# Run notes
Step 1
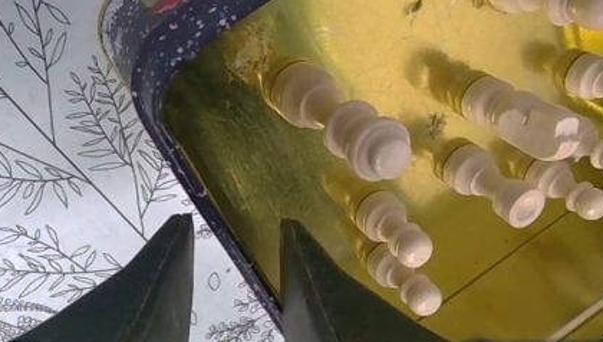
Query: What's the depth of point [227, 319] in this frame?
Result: 21.1 cm
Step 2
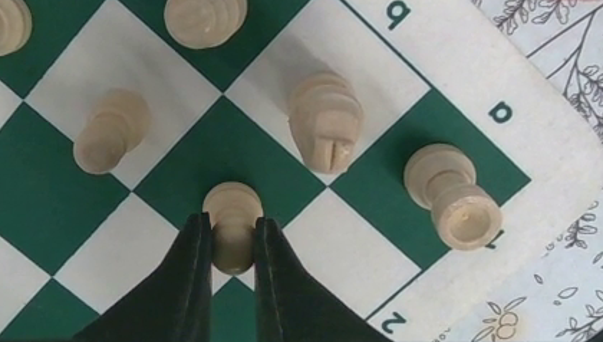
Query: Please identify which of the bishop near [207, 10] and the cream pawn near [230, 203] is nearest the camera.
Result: the bishop
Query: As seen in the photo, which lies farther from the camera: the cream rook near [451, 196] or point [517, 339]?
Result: point [517, 339]
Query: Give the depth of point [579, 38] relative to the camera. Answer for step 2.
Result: 15.6 cm
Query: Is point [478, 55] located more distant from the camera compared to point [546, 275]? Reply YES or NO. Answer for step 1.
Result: NO
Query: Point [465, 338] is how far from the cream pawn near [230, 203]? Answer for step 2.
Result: 8.2 cm
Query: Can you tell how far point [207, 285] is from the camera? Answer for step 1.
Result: 20.1 cm
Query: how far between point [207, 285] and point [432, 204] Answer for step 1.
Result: 8.2 cm
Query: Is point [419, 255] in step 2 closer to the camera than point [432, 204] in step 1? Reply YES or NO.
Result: YES
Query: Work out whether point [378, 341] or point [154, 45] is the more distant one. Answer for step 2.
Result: point [154, 45]
